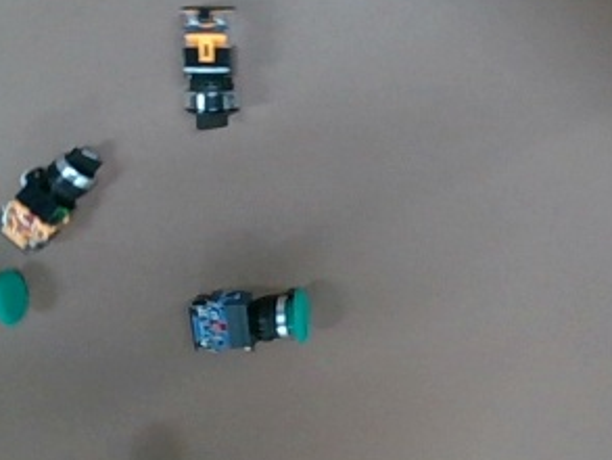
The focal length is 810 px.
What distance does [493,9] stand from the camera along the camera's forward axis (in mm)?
515

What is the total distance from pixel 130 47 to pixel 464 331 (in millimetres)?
300

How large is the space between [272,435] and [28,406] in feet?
0.594

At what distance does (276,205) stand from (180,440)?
19.5cm

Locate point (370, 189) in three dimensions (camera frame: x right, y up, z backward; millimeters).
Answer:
(45, 28, -551)

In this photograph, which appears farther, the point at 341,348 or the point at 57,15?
the point at 341,348

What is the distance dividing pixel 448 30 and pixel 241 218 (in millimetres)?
187

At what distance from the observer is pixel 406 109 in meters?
0.536

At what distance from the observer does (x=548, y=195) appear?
545 millimetres

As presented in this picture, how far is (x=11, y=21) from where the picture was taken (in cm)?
53.8

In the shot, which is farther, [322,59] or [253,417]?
[253,417]

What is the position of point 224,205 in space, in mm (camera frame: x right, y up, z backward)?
(-55, 16, -561)

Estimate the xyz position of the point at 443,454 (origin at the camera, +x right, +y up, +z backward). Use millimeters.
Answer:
(104, -169, -600)

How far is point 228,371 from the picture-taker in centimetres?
59.3

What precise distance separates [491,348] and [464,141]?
0.152m

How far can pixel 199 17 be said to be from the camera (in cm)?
50.7

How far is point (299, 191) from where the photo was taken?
0.555 m

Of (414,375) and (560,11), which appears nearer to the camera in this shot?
(560,11)

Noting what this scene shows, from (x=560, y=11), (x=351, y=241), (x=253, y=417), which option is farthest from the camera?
(x=253, y=417)

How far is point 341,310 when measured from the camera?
57.6 centimetres

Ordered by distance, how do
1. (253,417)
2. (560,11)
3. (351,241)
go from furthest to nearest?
(253,417) → (351,241) → (560,11)

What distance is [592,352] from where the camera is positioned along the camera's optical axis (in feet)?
1.877

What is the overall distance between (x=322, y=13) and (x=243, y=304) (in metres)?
0.199
